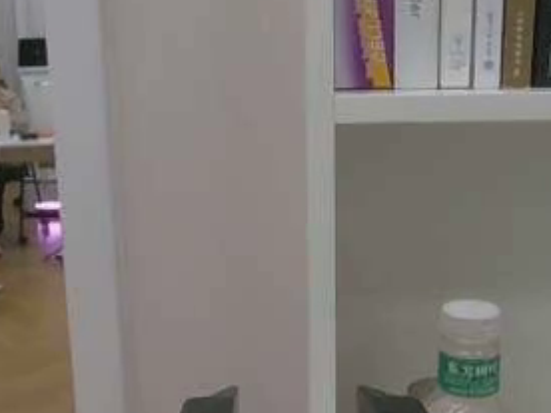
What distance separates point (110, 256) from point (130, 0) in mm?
244

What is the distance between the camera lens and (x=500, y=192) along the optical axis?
746 millimetres

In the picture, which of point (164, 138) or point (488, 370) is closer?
point (488, 370)

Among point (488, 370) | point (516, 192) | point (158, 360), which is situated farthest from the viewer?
point (158, 360)

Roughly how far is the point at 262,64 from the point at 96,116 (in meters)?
0.164

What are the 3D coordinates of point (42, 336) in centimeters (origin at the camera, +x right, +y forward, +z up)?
(-94.9, 317.5, -53.1)

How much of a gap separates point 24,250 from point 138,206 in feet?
12.986

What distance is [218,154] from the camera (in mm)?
759

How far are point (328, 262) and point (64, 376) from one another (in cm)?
241.4

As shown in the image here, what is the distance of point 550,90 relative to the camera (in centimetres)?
53.2

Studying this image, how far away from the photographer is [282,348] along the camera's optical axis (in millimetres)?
792

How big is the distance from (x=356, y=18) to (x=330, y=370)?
0.793 feet

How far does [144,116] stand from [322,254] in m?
0.310

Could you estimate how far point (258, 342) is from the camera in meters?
0.793

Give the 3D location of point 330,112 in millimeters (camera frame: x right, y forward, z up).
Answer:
(35, 500, 59)

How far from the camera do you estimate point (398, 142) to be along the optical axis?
0.741 meters

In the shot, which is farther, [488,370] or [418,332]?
[418,332]

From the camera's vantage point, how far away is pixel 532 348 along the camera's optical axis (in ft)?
2.543

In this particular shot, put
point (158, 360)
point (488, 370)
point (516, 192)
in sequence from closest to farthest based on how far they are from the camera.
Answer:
1. point (488, 370)
2. point (516, 192)
3. point (158, 360)

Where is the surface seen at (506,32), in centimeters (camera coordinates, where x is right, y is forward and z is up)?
(15.6, 53.9, 11.7)

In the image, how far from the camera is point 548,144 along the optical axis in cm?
73.6

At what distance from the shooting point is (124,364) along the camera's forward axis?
2.623 ft
